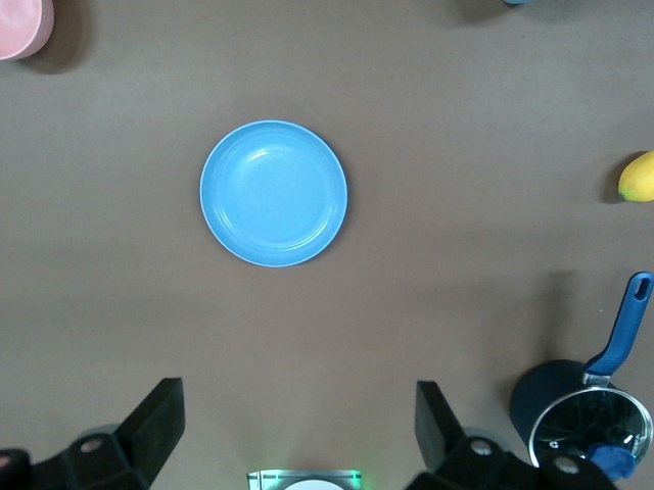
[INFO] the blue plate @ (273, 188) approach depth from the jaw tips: 39.9 cm
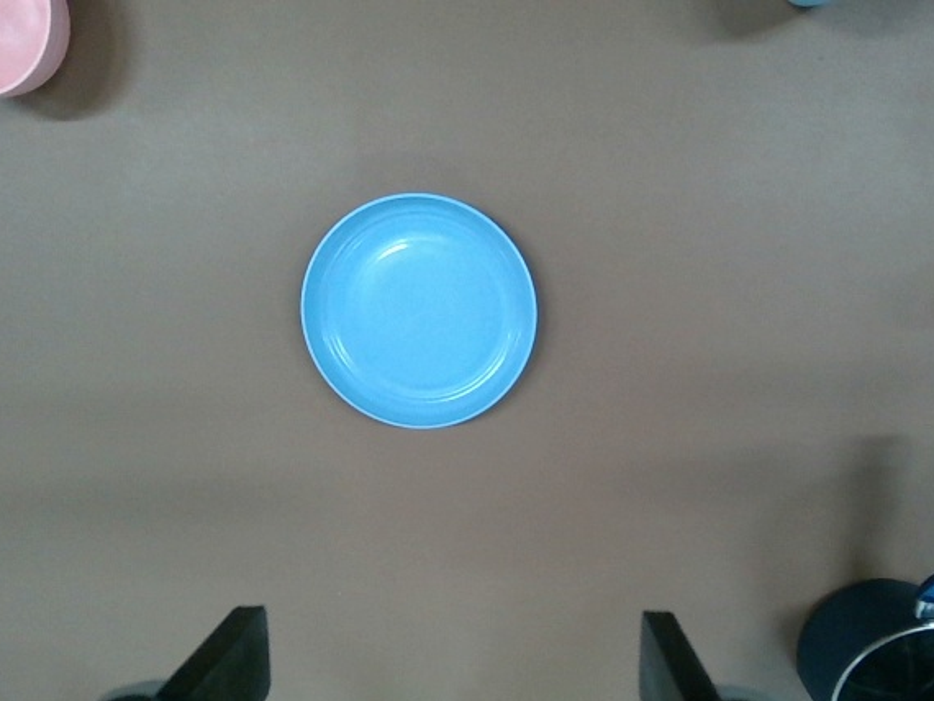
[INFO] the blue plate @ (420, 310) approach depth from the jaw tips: 40.1 cm
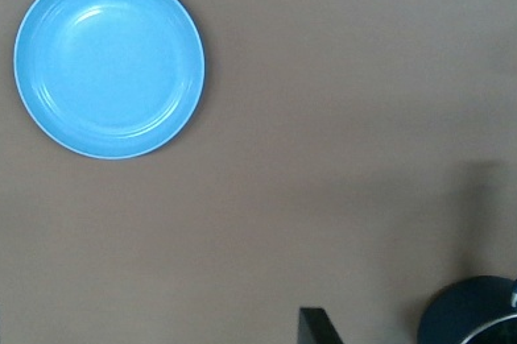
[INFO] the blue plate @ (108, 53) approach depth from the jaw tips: 39.7 cm
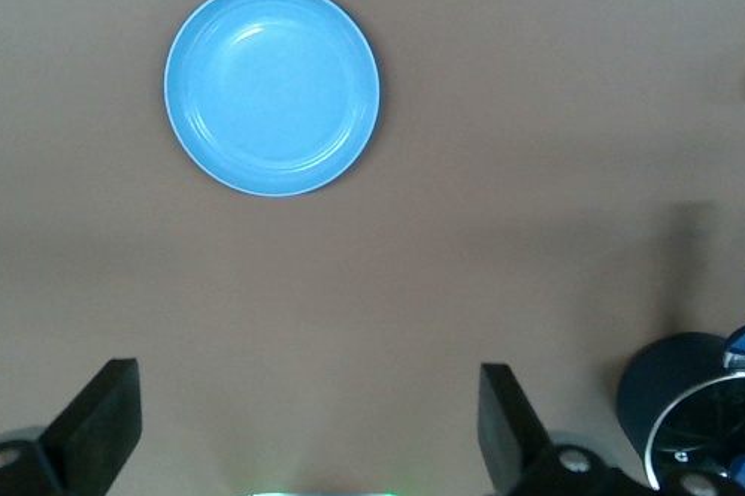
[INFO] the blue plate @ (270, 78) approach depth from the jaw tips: 39.9 cm
